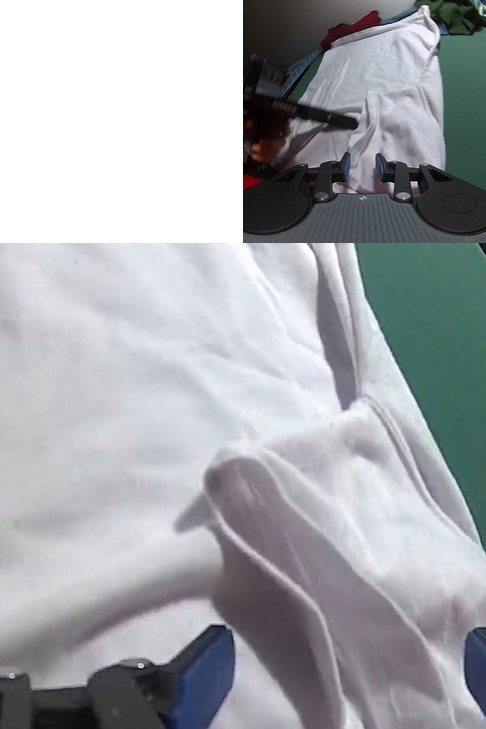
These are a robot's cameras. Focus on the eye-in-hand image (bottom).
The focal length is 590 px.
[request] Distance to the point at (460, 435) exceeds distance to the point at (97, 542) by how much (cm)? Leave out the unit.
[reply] 14.9
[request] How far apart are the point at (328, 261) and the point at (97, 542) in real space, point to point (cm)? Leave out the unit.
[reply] 20.3
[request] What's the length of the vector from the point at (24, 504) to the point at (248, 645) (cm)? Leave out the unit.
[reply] 7.4
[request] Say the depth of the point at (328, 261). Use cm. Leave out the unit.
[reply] 29.3
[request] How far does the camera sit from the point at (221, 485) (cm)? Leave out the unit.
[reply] 16.9
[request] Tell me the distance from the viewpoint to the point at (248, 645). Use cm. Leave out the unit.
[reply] 16.1
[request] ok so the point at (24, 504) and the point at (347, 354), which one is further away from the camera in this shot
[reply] point at (347, 354)
